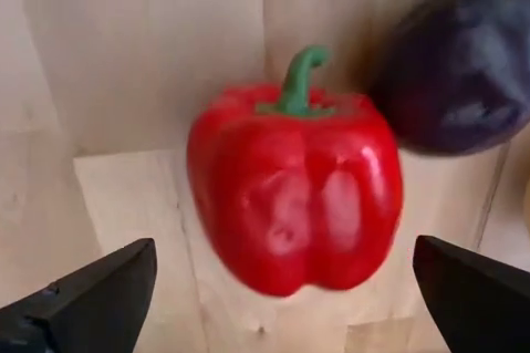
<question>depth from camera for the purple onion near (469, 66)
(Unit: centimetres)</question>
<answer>It's roughly 12.1 cm from the lens.</answer>
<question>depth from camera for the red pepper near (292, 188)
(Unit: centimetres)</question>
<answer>It's roughly 10.9 cm from the lens.</answer>
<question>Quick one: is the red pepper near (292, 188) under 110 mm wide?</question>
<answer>yes</answer>
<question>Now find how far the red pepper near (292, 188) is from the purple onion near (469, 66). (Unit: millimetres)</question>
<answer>76 mm or so.</answer>
